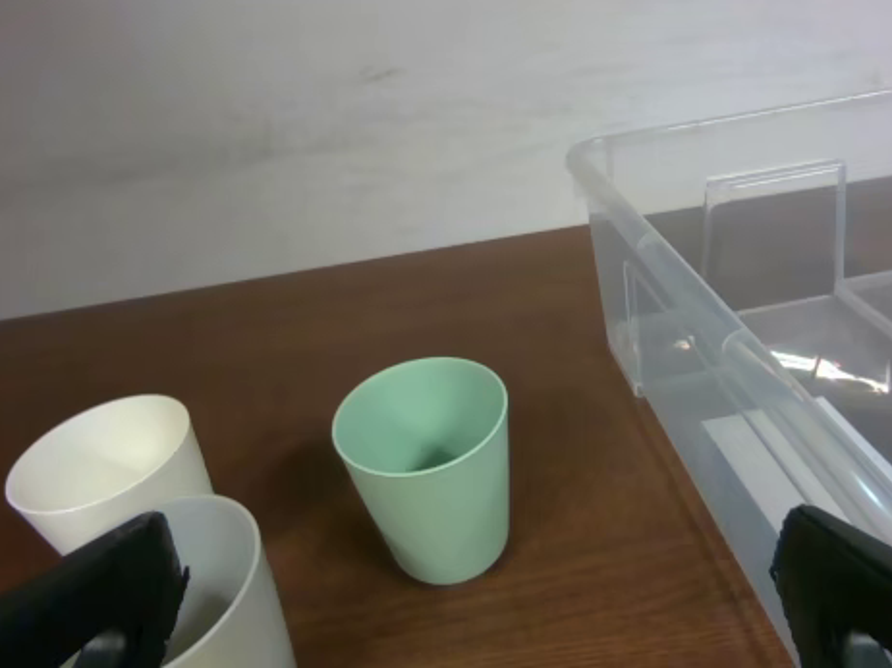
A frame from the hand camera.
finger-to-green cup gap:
22 cm
